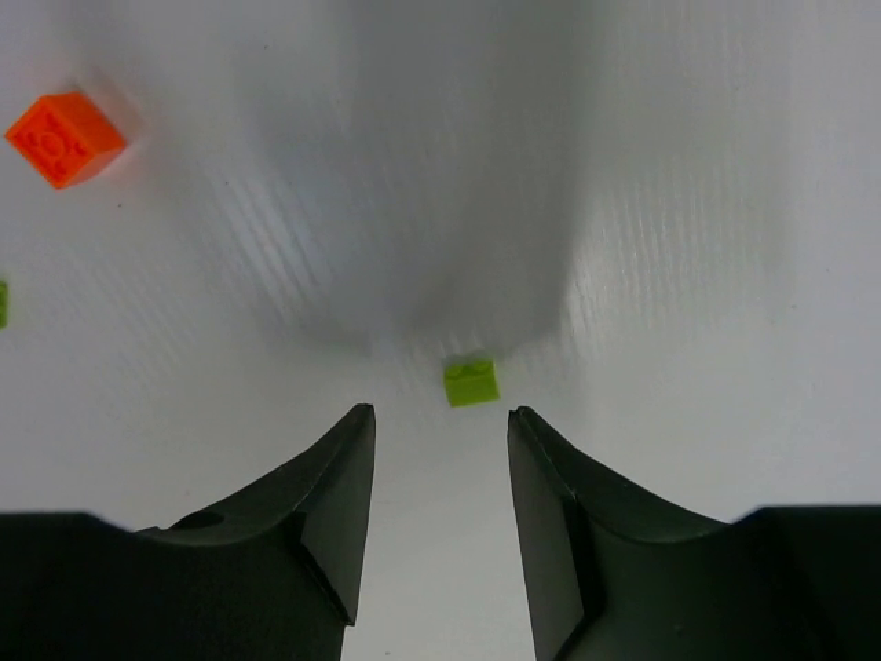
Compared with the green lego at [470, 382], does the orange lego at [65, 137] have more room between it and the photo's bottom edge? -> Yes.
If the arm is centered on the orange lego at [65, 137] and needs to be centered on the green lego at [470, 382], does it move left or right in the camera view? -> Right.
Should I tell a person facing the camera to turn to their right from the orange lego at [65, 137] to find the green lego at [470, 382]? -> No.
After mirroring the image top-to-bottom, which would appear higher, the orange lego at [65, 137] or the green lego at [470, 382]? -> The green lego.
